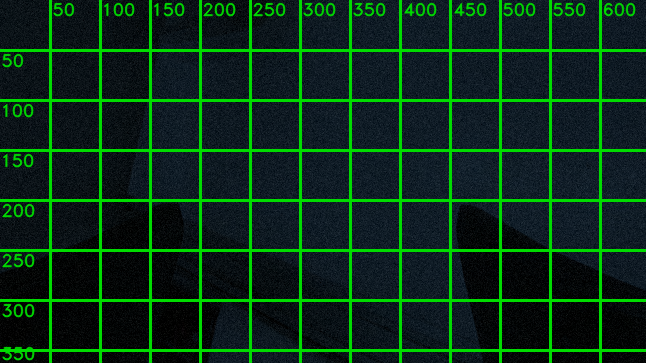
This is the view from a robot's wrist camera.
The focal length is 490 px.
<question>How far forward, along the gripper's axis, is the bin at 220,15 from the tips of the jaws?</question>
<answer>38.4 centimeters or so.</answer>
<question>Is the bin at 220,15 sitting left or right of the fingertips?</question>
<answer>The bin at 220,15? left.</answer>
